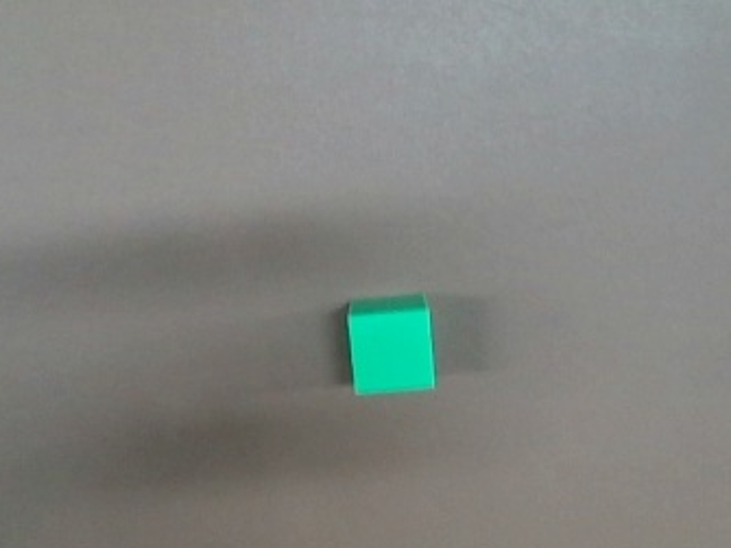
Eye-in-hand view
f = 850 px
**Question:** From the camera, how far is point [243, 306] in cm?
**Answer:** Around 39.6 cm.

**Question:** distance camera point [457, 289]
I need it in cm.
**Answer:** Around 39.1 cm.

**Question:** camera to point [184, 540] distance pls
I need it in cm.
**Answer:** Around 42.2 cm.

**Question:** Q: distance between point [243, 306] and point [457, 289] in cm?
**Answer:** Around 10.0 cm.

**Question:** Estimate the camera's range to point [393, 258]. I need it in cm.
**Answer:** Around 38.9 cm.

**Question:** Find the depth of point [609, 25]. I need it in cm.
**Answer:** Around 36.6 cm.

